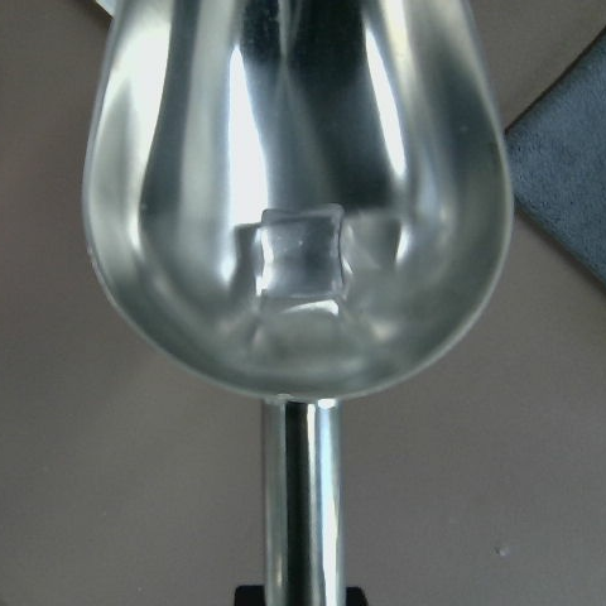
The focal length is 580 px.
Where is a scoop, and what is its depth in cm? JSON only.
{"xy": [299, 190], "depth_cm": 14.4}
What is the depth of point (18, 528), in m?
0.38
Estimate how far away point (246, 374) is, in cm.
12.6
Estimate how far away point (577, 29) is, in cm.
30.8
